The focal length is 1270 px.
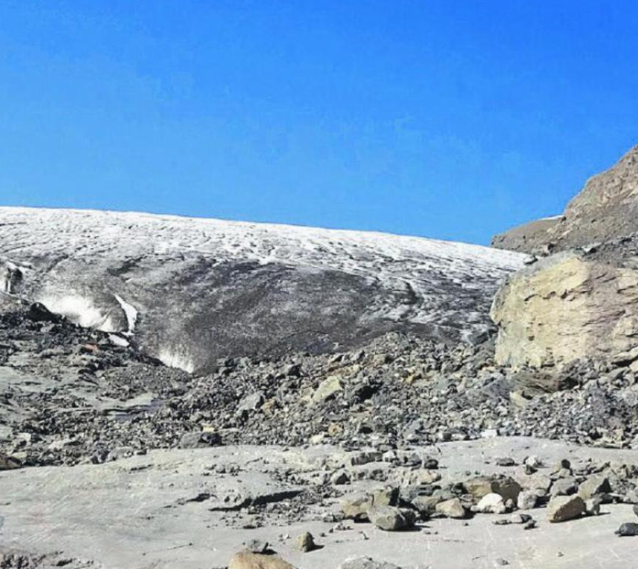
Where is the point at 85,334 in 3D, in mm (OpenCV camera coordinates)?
(-4842, 1054, 26116)

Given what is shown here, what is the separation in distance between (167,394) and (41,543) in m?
10.5

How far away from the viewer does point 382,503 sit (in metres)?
9.84

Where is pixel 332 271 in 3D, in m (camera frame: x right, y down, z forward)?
(0.34, -0.36, 34.80)

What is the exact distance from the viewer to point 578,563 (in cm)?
800

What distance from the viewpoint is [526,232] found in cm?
5406

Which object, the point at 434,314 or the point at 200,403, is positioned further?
the point at 434,314

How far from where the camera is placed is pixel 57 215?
4180cm

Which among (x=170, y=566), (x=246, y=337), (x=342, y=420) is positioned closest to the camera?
(x=170, y=566)

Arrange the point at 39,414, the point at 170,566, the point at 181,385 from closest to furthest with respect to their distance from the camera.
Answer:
the point at 170,566, the point at 39,414, the point at 181,385

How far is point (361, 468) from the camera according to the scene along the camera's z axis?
12.1 meters

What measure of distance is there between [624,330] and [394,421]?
2713mm

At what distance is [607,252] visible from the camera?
671 inches

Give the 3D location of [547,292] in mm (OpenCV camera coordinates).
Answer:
(2645, 74, 15392)

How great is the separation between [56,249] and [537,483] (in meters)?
26.7

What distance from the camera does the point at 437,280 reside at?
35.3m

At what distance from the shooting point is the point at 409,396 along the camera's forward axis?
51.3 ft

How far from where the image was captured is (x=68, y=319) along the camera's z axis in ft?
96.3

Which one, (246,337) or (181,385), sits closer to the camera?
(181,385)

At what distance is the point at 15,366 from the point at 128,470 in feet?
30.3

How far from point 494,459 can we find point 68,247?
2569cm

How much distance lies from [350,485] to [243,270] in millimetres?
22655

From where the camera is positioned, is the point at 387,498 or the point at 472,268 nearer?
the point at 387,498
